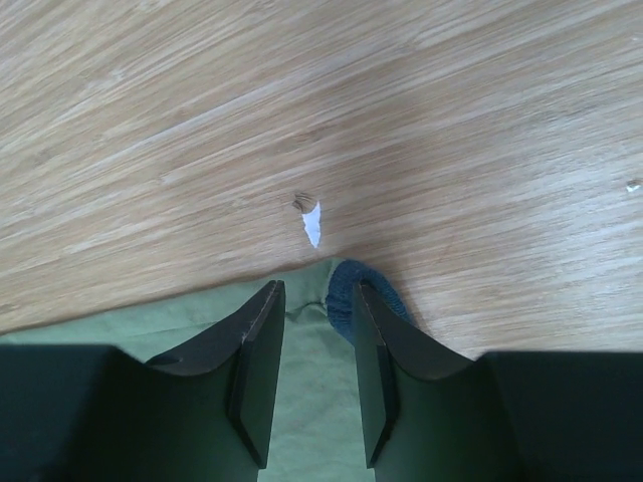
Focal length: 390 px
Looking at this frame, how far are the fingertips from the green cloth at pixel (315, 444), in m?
0.109
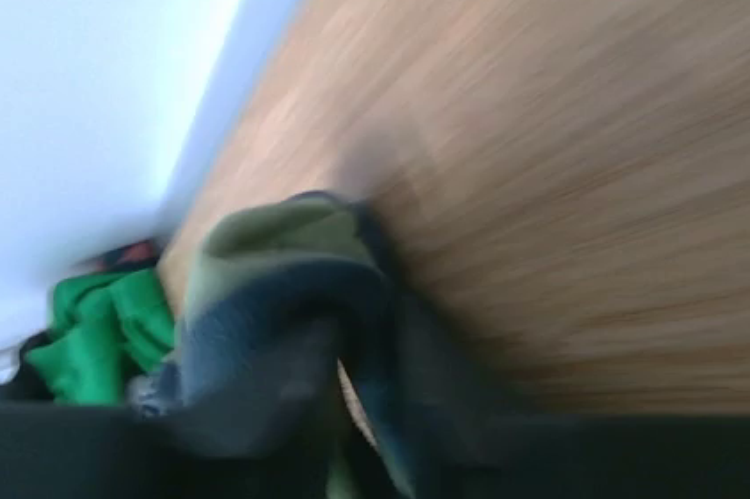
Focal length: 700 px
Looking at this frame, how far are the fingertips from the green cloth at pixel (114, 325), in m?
0.340
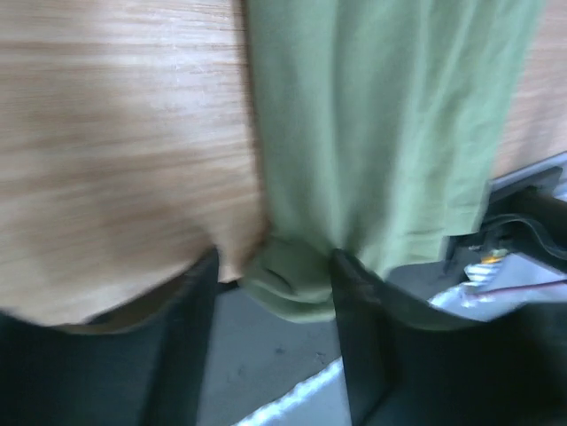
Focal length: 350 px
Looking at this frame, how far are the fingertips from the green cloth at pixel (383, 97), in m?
0.082
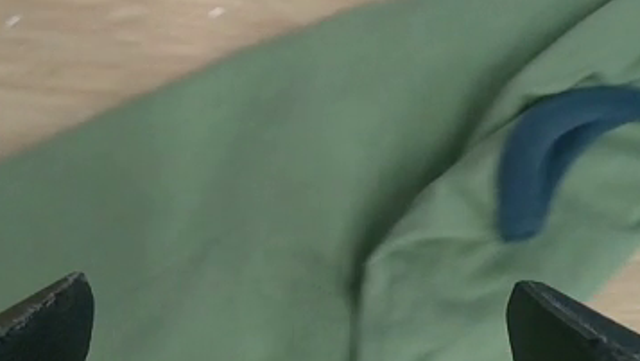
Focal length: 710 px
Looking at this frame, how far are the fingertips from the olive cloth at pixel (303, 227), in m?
0.149
